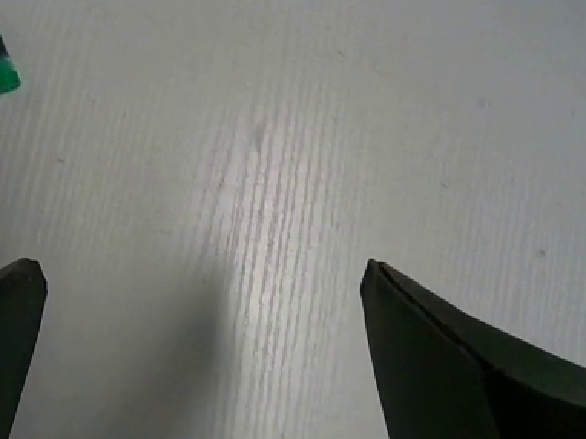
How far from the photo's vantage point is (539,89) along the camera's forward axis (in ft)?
0.92

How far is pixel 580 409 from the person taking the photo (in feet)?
0.22

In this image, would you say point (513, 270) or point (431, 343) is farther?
point (513, 270)

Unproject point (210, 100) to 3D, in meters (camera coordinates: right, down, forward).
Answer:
(-0.033, -0.048, 0.238)

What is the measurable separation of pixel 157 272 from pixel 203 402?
0.05 metres

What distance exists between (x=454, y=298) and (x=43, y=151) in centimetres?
17.7

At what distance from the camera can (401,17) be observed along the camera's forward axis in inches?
10.42

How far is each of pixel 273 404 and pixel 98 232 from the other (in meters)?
0.10

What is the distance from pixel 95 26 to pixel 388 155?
0.427ft

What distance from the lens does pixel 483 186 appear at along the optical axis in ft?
0.88

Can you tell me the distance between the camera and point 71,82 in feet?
0.73

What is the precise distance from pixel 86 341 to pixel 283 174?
0.329ft

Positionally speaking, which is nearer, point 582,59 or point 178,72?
point 178,72

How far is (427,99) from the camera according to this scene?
26.5cm

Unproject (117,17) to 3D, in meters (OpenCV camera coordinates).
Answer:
(-0.069, -0.080, 0.230)

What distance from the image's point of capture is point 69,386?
21.5 cm

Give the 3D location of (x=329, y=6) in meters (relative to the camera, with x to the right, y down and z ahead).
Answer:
(0.015, -0.090, 0.256)

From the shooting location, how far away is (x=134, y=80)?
0.755ft

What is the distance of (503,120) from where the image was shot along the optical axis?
275mm

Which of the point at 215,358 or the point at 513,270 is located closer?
the point at 215,358

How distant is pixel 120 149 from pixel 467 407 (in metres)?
0.17

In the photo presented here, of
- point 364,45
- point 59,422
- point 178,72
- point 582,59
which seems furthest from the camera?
point 582,59

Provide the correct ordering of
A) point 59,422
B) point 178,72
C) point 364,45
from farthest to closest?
point 364,45
point 178,72
point 59,422
